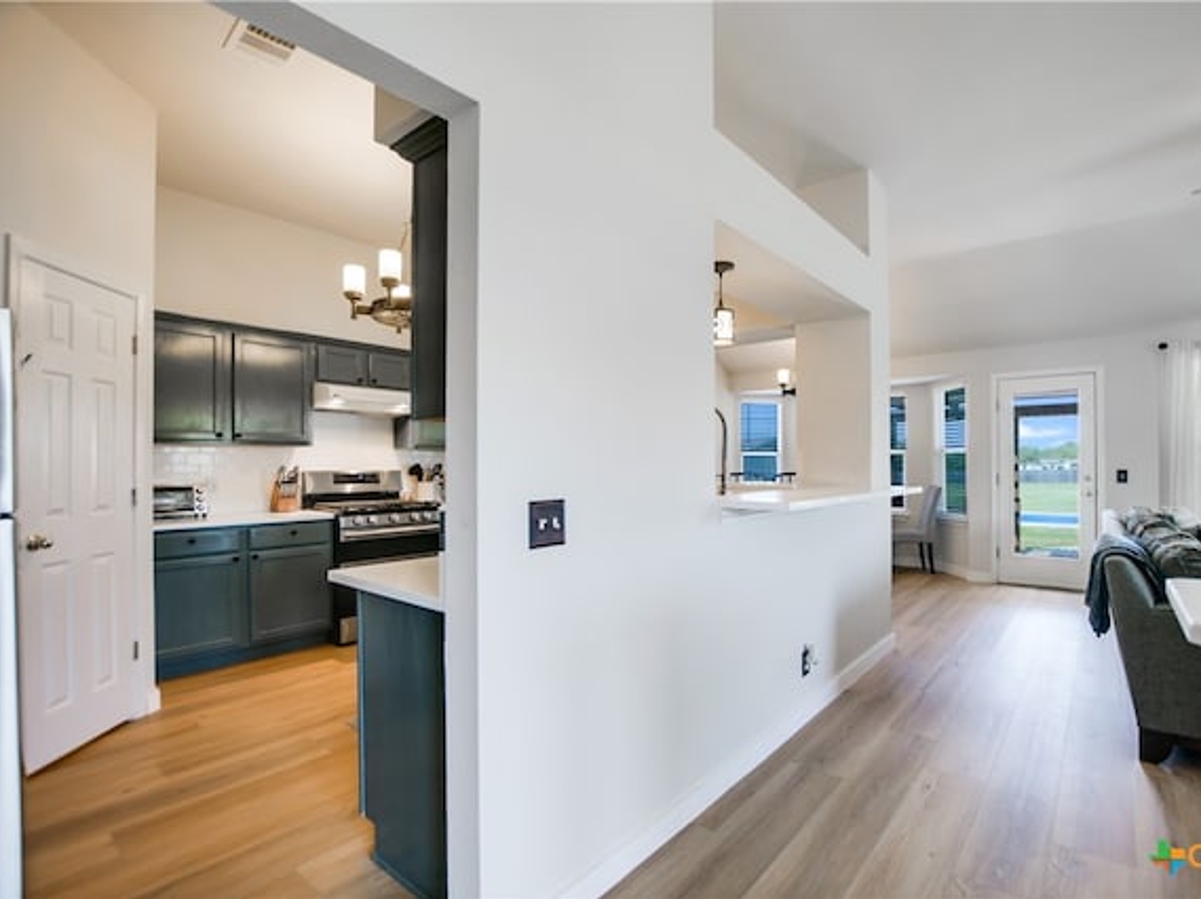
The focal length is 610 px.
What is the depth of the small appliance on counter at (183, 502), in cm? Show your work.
Opposite edges: (152, 503), (206, 501)
Actual span: about 34.7 cm
Apparent span = sqrt((206 - 152)^2 + (503 - 501)^2) = 54 px
Depth = focal length * actual span / apparent span = 610 * 34.7 / 54 = 392.0 cm
